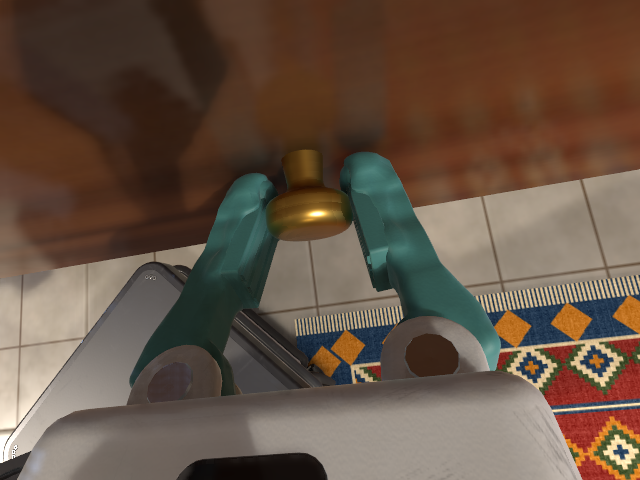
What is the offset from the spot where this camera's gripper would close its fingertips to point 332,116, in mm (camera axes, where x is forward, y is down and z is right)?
(-31, -15, 6)

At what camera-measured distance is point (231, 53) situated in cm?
6.6

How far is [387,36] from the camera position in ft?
0.22

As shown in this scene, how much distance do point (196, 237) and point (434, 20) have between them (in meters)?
0.16

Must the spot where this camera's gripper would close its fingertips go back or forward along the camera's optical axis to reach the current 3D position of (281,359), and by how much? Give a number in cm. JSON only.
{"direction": "forward", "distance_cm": 52.6}

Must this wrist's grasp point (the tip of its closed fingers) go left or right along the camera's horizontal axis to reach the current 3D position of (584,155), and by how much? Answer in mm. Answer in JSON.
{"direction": "right", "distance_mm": 106}

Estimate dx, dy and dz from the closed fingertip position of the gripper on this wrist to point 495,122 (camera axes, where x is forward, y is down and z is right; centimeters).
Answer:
(-1.6, -1.8, 5.3)

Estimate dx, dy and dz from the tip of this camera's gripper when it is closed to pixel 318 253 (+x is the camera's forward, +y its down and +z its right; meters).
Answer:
(0.722, 0.047, -0.001)

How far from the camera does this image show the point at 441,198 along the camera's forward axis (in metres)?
0.18

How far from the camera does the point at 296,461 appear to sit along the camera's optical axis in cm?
4.3

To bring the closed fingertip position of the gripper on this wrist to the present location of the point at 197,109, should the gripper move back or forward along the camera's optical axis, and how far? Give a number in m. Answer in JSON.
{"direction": "back", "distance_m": 0.041}

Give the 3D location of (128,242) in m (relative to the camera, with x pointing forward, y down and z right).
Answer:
(0.184, 0.001, -0.096)

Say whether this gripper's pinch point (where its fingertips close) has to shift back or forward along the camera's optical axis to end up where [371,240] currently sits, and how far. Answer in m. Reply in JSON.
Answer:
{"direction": "back", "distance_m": 0.033}

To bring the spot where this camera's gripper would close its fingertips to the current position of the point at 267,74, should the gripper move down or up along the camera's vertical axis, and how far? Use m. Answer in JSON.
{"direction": "up", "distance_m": 0.017}

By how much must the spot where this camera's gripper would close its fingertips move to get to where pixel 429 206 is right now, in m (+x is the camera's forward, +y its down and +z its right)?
(0.694, -0.059, 0.247)

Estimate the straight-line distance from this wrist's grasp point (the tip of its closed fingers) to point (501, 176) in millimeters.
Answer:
88

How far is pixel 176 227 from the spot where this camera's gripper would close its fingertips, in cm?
8.0

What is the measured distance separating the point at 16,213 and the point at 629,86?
7.54 inches

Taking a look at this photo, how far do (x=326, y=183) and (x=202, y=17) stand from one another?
0.08 meters

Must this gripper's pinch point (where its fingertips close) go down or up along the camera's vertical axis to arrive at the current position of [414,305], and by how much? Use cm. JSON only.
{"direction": "down", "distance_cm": 2.9}
